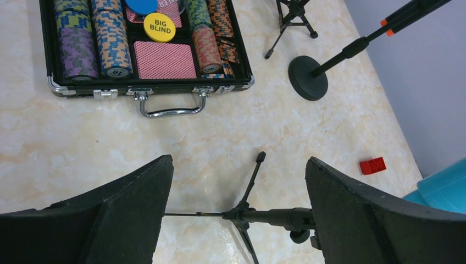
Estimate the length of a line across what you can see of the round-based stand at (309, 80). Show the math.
Physical size ≈ 10.7 cm
Opposite edges: (295, 57), (320, 98)
Size in pixels = √((320 - 295)² + (98 - 57)²) = 48 px
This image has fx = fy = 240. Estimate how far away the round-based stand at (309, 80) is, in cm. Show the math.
Distance from the camera = focal length × physical size / size in pixels = 240 × 10.7 / 48 = 53.5 cm
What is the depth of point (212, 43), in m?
0.395
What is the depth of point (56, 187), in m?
0.284
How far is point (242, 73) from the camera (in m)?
0.435
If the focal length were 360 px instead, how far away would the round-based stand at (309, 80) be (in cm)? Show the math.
Distance from the camera = focal length × physical size / size in pixels = 360 × 10.7 / 48 = 80.2 cm
